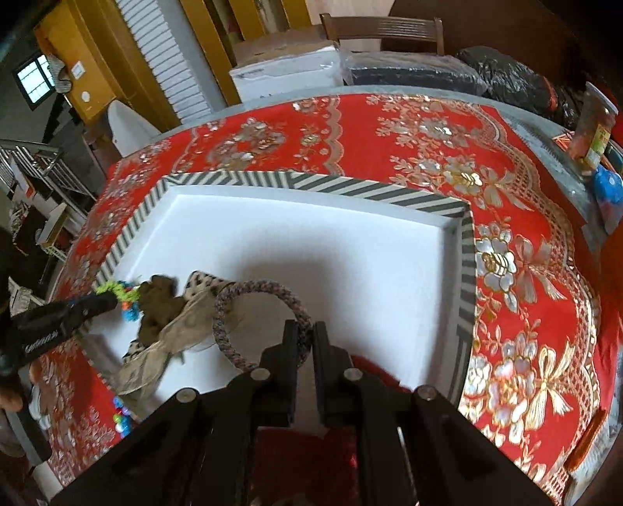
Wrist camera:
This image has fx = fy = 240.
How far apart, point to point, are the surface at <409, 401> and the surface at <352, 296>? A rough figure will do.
It comes to 10 centimetres.
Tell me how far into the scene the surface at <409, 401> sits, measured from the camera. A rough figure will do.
Around 7 centimetres.
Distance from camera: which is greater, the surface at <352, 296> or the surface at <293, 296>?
That would be the surface at <352, 296>.
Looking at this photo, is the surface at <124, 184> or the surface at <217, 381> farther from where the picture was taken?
Probably the surface at <124, 184>.
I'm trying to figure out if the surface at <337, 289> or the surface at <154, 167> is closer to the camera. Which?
That's the surface at <337, 289>.
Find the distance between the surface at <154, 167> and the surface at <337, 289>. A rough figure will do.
~41 centimetres
